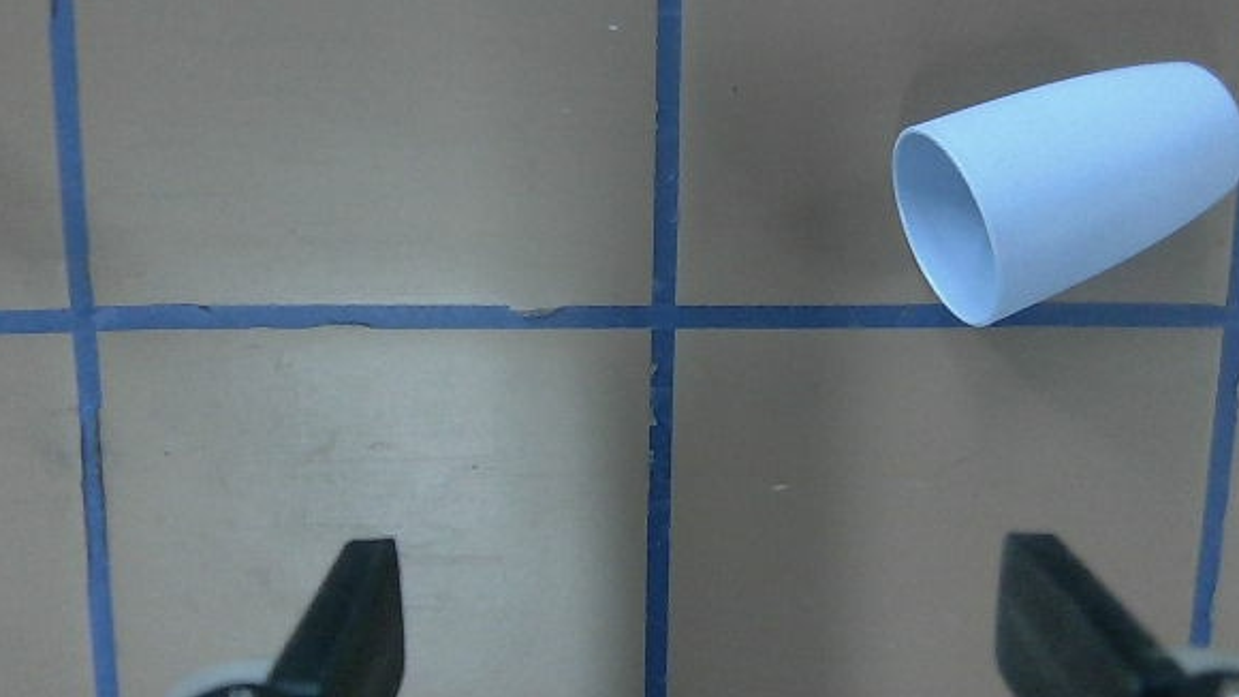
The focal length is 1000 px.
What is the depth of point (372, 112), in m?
0.397
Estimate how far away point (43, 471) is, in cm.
41.8
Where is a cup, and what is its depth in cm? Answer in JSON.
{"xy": [1032, 189], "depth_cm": 33.4}
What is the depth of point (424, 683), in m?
0.435
